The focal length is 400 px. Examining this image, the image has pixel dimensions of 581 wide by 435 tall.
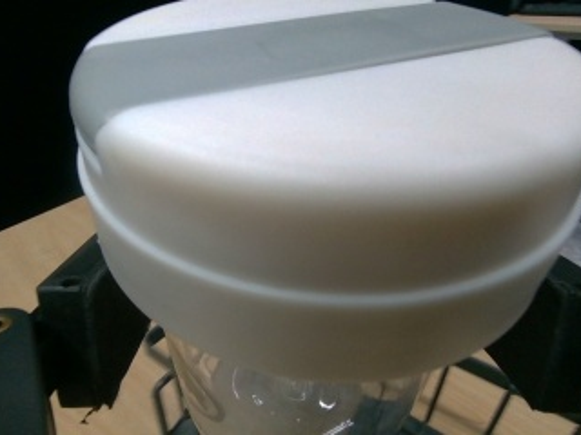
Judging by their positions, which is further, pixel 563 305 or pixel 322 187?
pixel 563 305

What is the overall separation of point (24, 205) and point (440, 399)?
682 millimetres

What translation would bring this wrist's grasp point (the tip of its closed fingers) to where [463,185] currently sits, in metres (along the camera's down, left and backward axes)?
(-0.010, -0.017, 0.071)

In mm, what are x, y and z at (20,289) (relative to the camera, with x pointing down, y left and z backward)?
(71, 265, -368)

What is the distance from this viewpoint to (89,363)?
0.220 feet

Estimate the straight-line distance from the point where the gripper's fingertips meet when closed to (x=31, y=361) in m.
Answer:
0.072

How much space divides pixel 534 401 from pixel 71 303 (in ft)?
0.279

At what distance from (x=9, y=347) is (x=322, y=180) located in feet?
0.174

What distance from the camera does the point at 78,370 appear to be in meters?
0.067

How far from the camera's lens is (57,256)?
1.352 feet

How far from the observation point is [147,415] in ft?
0.867

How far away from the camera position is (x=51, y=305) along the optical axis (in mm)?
64

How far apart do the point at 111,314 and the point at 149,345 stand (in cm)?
26.8

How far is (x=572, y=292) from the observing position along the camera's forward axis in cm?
6.9

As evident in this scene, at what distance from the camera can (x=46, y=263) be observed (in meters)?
0.400

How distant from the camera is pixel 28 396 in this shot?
0.048m

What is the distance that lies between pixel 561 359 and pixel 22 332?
0.297 ft

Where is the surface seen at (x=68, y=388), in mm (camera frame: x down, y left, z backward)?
(31, 40, -68)

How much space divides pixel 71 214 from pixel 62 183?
0.237 m

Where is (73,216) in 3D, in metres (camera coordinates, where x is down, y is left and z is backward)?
(-0.001, 0.275, -0.480)

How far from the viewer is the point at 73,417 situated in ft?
0.853

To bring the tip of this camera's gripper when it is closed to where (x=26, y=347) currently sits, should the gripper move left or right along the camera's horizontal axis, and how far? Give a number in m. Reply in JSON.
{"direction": "left", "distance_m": 0.040}

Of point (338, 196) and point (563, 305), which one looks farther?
point (563, 305)
